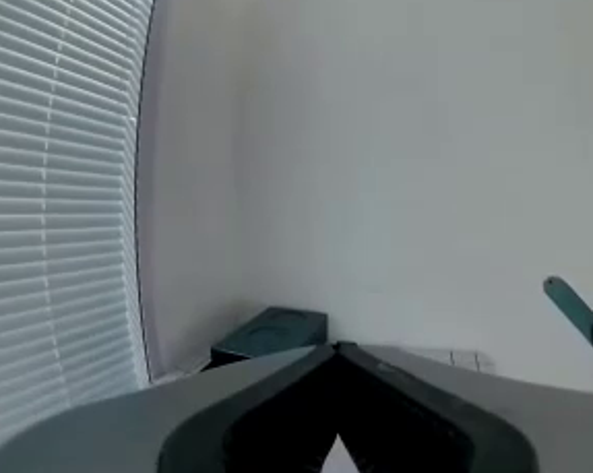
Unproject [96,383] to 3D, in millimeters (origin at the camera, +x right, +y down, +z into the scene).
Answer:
(-343, 257, 477)

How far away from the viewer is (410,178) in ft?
2.012

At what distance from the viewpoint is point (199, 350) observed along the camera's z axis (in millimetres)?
664

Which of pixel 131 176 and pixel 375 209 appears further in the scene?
pixel 375 209

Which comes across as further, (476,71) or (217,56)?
(217,56)

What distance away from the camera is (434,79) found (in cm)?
56.9

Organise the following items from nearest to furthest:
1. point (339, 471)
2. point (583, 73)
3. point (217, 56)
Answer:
1. point (339, 471)
2. point (583, 73)
3. point (217, 56)

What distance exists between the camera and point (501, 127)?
1.737 feet

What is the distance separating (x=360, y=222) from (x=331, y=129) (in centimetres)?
22.0

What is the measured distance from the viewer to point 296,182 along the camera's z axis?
711 mm

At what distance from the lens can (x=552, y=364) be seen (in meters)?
0.527

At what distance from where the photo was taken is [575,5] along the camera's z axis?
419 millimetres

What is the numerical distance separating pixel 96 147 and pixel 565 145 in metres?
0.882

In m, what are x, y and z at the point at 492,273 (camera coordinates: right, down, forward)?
(0.397, 0.084, 0.567)

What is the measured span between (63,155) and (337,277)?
572 millimetres

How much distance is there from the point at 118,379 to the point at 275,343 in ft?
0.974

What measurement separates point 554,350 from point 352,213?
53.5cm

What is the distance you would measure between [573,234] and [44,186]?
93.8cm

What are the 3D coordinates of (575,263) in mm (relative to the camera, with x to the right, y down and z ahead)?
(561, 71, 497)

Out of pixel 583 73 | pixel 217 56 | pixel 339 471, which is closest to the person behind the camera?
pixel 339 471

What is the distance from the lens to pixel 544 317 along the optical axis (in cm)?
53.0

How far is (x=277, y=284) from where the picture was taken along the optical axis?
0.754m

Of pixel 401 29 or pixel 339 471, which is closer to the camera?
pixel 339 471
